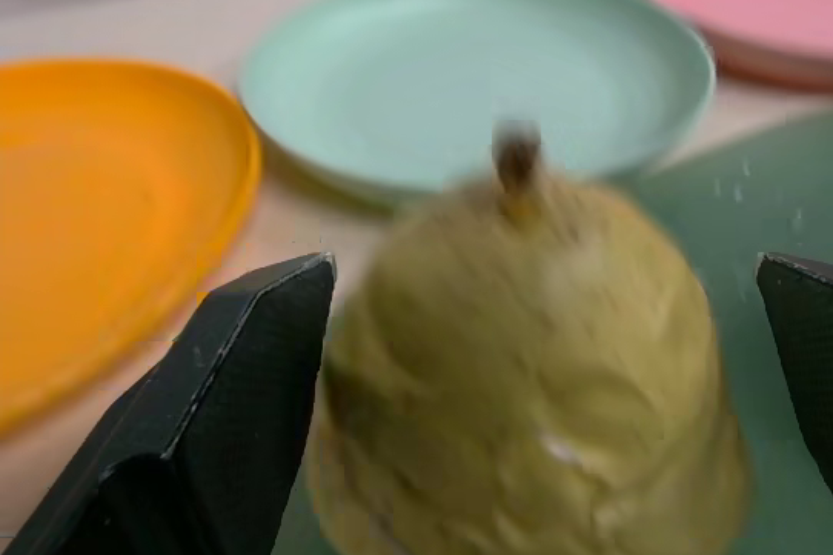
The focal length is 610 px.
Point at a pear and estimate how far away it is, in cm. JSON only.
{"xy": [523, 372], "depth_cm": 7.1}
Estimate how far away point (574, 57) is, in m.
0.295
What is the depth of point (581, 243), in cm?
7.4
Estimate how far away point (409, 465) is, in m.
0.078
